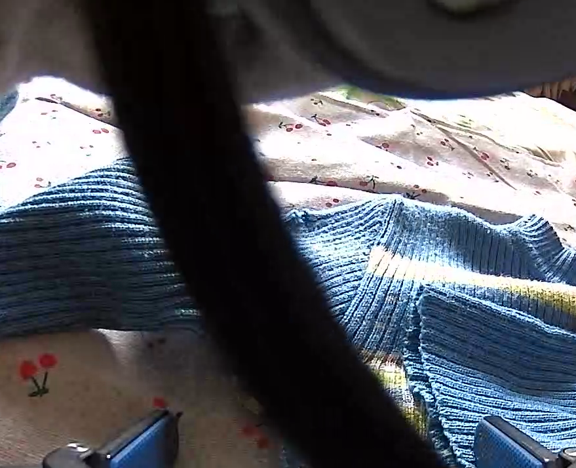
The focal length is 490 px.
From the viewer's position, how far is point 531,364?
7.40 inches

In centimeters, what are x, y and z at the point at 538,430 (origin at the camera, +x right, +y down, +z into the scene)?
(9.6, 7.3, 15.8)

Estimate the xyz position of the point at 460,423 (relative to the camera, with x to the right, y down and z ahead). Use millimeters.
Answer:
(62, 67, 157)

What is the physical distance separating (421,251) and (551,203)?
0.231 meters

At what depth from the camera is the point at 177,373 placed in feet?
0.532

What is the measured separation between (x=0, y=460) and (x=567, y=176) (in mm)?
525

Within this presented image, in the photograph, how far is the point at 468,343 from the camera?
188 millimetres

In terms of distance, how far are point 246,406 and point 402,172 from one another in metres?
0.220

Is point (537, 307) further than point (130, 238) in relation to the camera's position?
Yes

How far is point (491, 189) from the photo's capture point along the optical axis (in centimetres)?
39.6

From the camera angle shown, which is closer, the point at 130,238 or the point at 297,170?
the point at 130,238

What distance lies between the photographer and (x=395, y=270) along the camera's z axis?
22.3 cm

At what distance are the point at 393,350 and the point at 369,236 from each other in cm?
7.4

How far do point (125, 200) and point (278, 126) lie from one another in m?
0.219

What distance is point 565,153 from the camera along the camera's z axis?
520mm

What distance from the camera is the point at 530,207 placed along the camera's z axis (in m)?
0.377

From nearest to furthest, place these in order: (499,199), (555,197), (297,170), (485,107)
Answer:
(297,170) → (499,199) → (555,197) → (485,107)

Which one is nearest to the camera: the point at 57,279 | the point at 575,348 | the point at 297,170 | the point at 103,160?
the point at 57,279

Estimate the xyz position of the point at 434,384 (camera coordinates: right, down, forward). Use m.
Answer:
(0.055, 0.056, 0.171)

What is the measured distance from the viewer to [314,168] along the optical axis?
0.325 metres

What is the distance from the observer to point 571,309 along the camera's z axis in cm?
20.6

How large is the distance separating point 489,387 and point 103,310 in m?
0.151

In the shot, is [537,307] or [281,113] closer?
[537,307]
